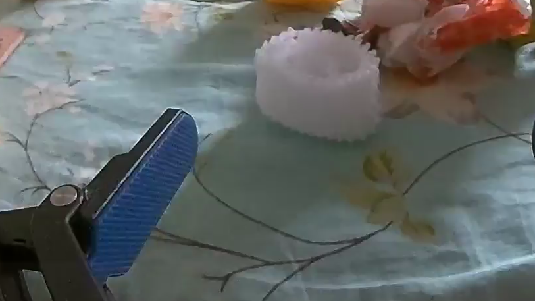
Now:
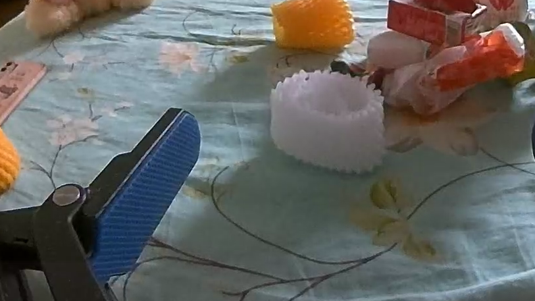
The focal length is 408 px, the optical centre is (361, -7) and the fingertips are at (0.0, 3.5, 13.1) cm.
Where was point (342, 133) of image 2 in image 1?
[333, 98]
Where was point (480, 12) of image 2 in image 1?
out of view
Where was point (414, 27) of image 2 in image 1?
out of view
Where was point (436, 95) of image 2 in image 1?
[435, 57]
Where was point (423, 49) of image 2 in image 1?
[421, 6]
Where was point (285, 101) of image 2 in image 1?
[271, 63]
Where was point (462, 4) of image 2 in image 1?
out of view
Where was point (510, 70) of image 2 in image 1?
[515, 32]
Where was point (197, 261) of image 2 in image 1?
[176, 241]
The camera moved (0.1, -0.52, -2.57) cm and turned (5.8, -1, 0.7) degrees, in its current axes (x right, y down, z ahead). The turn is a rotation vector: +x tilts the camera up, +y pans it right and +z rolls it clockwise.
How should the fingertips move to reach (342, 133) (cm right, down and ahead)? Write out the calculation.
Same point in image 1: (333, 98)
Lens distortion: too large to triangulate
Estimated depth ≈ 24.7 cm
Right of the camera ≈ -1.2 cm
Down from the camera ≈ 8.8 cm
Offset = (right, down, depth) - fingertips = (-1.2, 8.8, 24.7) - (0.0, 3.5, 13.1) = (-1.2, 5.3, 11.6) cm
Is that point where the fingertips would close? no
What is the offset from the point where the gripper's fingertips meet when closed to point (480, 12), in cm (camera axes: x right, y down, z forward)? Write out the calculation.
Same point in image 1: out of view, so can't triangulate
Estimated depth ≈ 36.2 cm
Right of the camera ≈ 10.8 cm
Down from the camera ≈ 1.7 cm
Offset = (right, down, depth) - fingertips = (10.8, 1.7, 36.2) - (0.0, 3.5, 13.1) = (10.8, -1.8, 23.1) cm
Is that point where the fingertips would close? no
